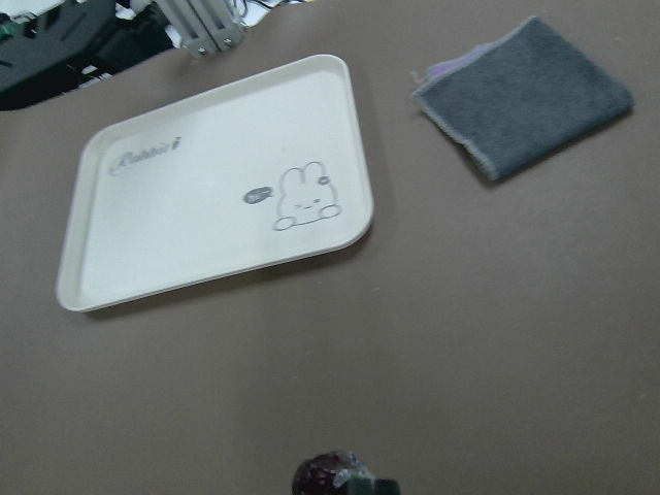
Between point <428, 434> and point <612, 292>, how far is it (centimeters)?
about 14.7 centimeters
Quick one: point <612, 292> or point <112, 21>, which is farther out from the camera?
point <112, 21>
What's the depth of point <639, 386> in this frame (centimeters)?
about 27.4 centimeters
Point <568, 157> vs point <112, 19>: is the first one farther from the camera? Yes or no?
no
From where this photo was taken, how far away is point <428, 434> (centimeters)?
about 29.9 centimeters
